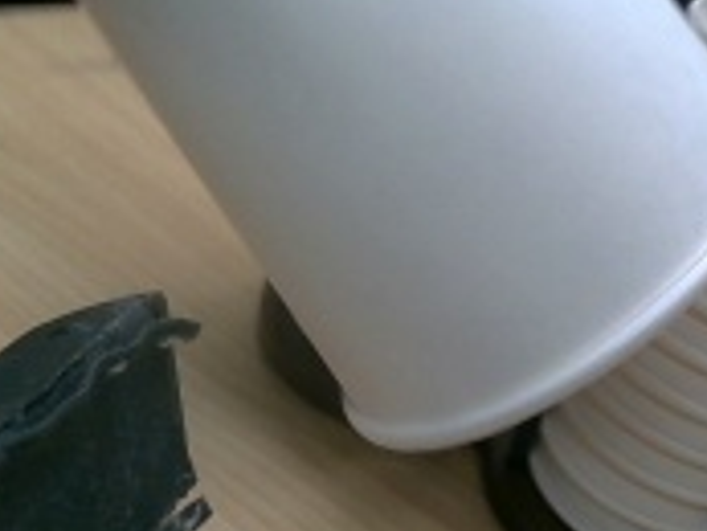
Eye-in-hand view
1. I'm trying to figure out if the point at (247, 410) or the point at (116, 185) is closer to the camera. Which? Tell me briefly.
Closer: the point at (247, 410)
2. I'm trying to figure out if the point at (255, 316) or the point at (87, 406) is closer to the camera. Which? Tell me briefly.
Closer: the point at (87, 406)
3. What's the straight distance from the point at (247, 410) over to the point at (414, 283) in millimetres? Tell me briefly.
~178 millimeters
4. How far away does the point at (324, 214) sit from the point where this was shot in millimetres? Answer in a sentence.
I'd say 127 millimeters.
5. What distance is there between the point at (87, 406) and the point at (324, 214) in millimetres? Answer in a sentence.
I'd say 57 millimeters.
6. Between the point at (635, 202) and the point at (255, 316), how far is it in millimetres? Tell me briefly.
About 230 millimeters, straight-line.
7. Give me the range from the camera to the point at (635, 202). Use millimetres. Tell me briefly.
Approximately 119 millimeters.
